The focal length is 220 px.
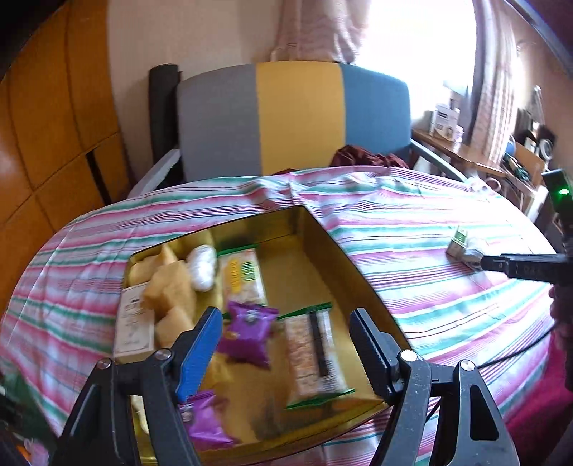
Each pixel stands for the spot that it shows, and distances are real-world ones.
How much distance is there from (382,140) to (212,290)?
3.313ft

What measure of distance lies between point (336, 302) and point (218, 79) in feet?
3.286

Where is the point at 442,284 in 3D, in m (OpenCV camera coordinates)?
(0.241, 0.051, 0.272)

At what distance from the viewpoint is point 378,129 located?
33.75 inches

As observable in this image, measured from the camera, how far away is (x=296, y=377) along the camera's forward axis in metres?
0.170

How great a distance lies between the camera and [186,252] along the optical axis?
30.0 cm

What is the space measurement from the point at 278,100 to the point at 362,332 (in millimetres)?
968

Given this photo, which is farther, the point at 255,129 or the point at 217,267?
the point at 255,129

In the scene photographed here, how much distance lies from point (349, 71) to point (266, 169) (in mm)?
625

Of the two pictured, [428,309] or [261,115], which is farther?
[261,115]

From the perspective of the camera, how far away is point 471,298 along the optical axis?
24.6 cm

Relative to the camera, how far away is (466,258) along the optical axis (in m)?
0.291

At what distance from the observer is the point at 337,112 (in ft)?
2.672

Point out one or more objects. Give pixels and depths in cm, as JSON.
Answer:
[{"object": "gold tin", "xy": [322, 244], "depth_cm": 29.3}]

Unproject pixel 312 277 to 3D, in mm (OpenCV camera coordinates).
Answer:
(36, 36, 288)

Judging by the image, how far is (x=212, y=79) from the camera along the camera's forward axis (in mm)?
717

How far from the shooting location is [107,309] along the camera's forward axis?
25.4 centimetres

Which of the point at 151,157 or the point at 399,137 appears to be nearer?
the point at 399,137
